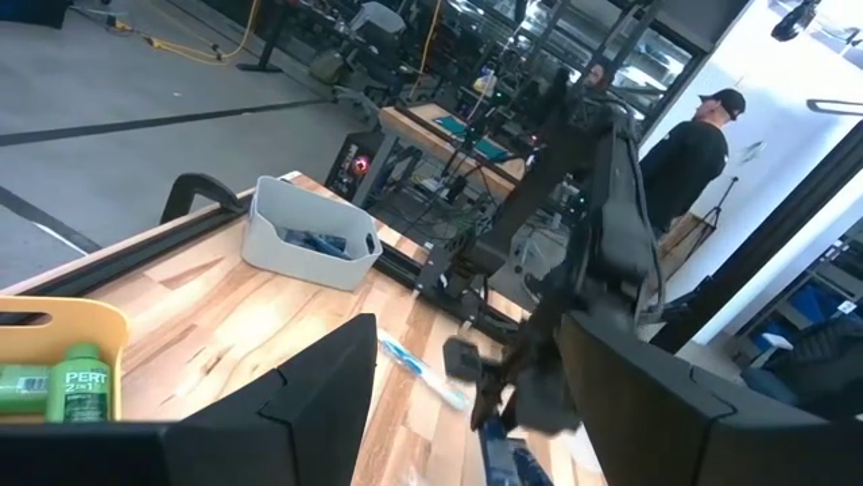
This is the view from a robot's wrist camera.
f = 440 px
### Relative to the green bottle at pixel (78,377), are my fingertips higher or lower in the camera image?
The fingertips are higher in the camera image.

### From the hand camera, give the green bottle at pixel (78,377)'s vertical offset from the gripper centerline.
Approximately 0.151 m down.

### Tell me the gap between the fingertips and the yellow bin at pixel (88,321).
It's 0.380 m.

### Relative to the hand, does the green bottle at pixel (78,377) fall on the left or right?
Left.

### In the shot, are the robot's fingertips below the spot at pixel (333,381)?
No.

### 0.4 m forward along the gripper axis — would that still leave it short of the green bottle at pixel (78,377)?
no

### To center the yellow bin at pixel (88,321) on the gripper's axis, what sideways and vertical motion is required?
The gripper should go 0.291 m left and 0.121 m down.

